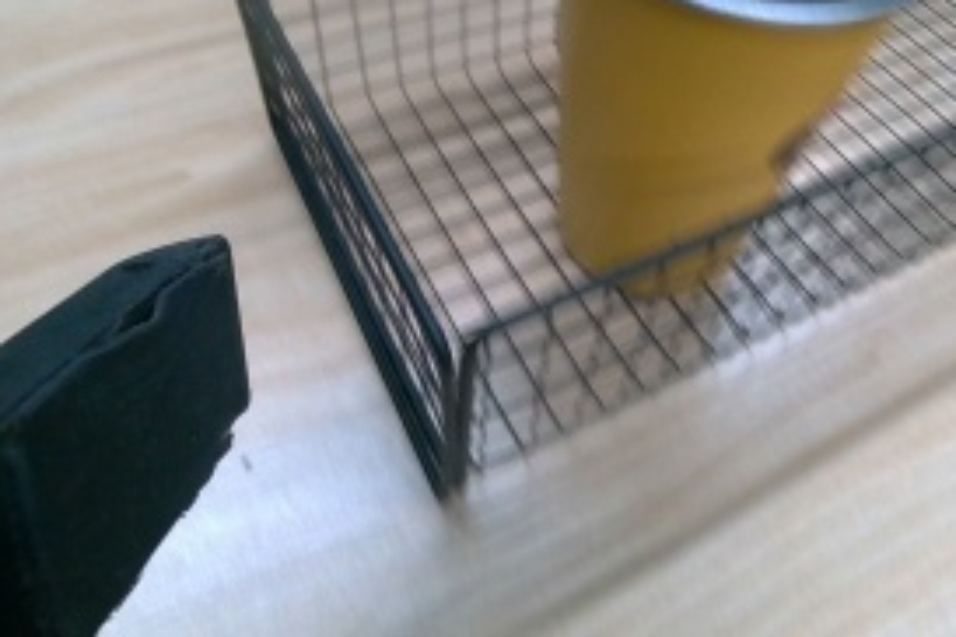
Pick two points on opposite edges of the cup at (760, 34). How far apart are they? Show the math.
Real span ≈ 7.0 cm
Edges: (557, 43), (886, 30)
Apparent span = sqrt((886 - 557)^2 + (43 - 30)^2) = 329 px
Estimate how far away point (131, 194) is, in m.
0.243
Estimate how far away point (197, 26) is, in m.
0.297
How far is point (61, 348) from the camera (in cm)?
6.3
